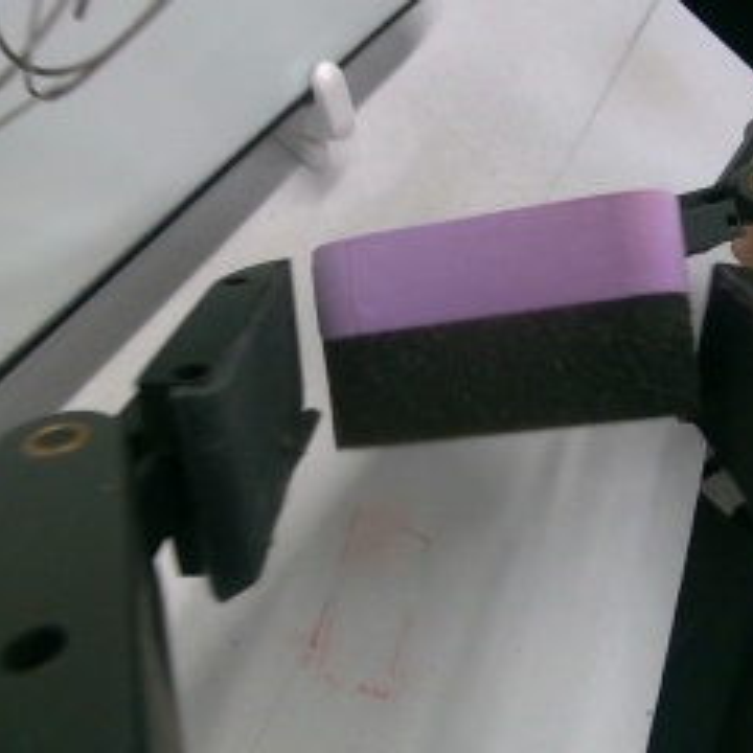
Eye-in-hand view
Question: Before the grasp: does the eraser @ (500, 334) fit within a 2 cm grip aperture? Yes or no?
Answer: No.

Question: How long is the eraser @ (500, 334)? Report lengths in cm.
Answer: 5.4 cm.

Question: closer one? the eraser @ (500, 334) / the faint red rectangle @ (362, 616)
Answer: The eraser.

